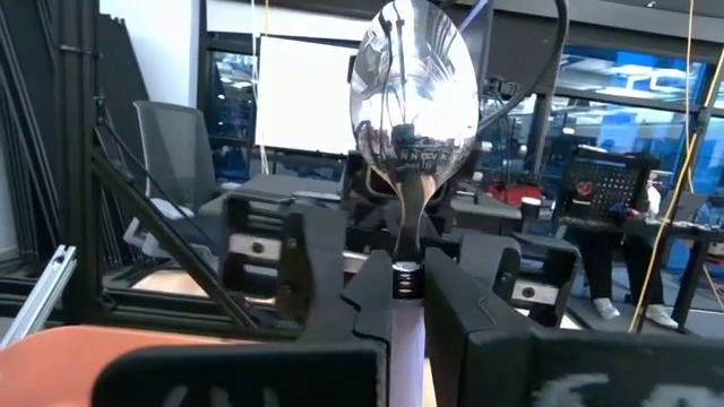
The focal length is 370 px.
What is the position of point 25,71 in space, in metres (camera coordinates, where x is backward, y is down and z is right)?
(-2.032, -0.744, -1.918)

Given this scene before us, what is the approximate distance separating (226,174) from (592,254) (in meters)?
3.00

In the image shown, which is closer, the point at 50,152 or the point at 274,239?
the point at 274,239

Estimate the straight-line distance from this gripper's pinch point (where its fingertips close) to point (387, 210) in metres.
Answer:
0.09

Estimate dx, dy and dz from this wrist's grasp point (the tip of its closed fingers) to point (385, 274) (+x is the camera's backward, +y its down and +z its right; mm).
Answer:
(23, -2, -7)

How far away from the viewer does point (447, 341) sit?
67 mm

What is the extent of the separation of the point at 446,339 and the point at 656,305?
3348mm

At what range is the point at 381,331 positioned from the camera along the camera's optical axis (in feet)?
0.20

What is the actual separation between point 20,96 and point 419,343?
110.45 inches

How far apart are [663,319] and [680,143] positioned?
5.637 ft

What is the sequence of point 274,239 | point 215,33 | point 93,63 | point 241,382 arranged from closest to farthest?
point 241,382 < point 274,239 < point 93,63 < point 215,33

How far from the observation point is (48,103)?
216.1cm

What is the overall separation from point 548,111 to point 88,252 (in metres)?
3.46

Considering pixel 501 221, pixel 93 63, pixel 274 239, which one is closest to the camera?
pixel 274 239

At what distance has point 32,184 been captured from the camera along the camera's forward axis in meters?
2.12

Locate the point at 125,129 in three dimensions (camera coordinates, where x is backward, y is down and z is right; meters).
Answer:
(-2.352, -0.489, -1.576)

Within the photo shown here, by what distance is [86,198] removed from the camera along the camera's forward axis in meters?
0.45

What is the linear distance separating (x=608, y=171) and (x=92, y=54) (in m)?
2.23

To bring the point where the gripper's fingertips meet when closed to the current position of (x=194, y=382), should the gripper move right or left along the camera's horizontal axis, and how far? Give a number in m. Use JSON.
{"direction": "left", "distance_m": 0.027}

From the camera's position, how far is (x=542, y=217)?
2.15 m

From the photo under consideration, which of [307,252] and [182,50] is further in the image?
[182,50]

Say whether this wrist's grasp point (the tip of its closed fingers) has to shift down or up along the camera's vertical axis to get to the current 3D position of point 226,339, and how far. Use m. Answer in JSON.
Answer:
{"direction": "down", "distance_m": 0.164}

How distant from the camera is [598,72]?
3175 millimetres

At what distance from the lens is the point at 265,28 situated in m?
2.87

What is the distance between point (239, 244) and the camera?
19.3cm

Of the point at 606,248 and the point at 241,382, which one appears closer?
the point at 241,382

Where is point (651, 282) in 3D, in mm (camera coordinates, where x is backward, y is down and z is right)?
(-2201, 468, 1710)
